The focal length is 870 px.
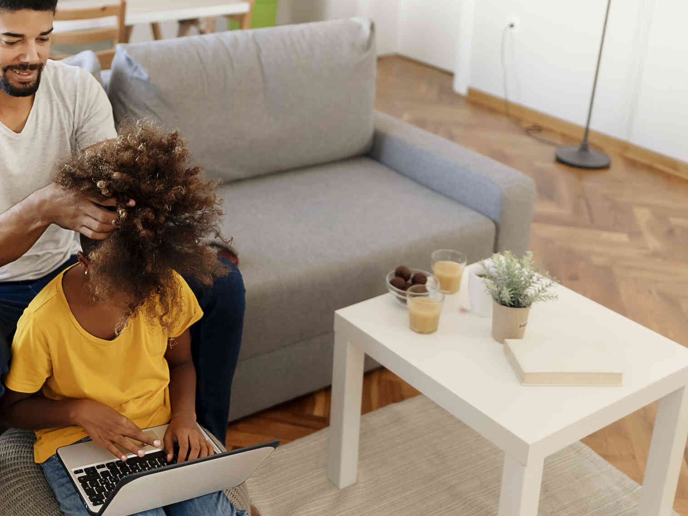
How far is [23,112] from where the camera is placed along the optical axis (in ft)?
5.69

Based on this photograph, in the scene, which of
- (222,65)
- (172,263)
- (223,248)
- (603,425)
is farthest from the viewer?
(222,65)

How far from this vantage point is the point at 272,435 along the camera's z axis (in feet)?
7.14

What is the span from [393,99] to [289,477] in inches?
124

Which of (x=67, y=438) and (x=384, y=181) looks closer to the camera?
(x=67, y=438)

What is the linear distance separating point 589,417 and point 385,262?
0.79m

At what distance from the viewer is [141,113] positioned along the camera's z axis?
229 centimetres

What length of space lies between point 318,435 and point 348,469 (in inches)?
7.4

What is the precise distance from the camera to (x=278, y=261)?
2146 mm

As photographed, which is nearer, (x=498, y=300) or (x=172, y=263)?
(x=172, y=263)

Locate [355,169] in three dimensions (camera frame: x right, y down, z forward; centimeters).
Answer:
(4, -28, 274)

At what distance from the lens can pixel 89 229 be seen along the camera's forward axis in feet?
4.34

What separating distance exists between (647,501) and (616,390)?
0.37 m

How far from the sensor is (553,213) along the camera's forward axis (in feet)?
11.6

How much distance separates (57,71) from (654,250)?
228cm

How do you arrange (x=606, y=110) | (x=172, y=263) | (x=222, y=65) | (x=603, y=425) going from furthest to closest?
(x=606, y=110), (x=222, y=65), (x=603, y=425), (x=172, y=263)

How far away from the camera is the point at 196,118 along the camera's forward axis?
2.39m

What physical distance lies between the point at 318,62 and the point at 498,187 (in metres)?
0.67

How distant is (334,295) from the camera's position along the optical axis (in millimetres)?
2178

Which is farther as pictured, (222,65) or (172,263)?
(222,65)

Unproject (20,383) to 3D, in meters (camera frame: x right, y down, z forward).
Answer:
(-0.56, 0.22, 1.48)

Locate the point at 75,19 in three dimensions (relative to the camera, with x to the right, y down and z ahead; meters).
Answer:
(-0.98, -0.87, 3.10)

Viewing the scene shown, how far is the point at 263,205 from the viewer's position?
2.43 m
